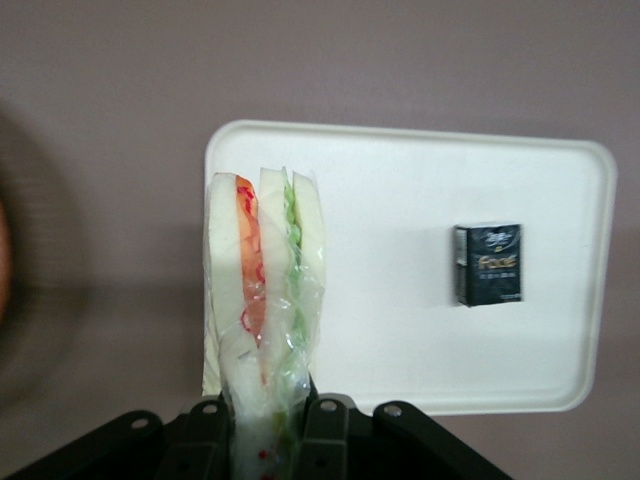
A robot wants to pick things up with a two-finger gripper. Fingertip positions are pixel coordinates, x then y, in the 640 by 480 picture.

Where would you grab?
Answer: [[475, 308], [491, 216]]

